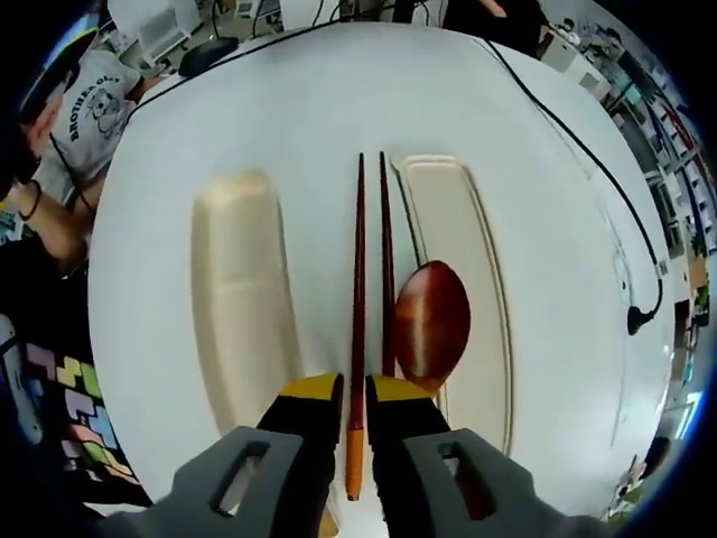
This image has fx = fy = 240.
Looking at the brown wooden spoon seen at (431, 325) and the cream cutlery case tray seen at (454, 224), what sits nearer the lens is the brown wooden spoon.
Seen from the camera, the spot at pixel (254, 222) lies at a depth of 13.7 cm.
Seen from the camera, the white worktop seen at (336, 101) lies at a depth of 16.3 cm.
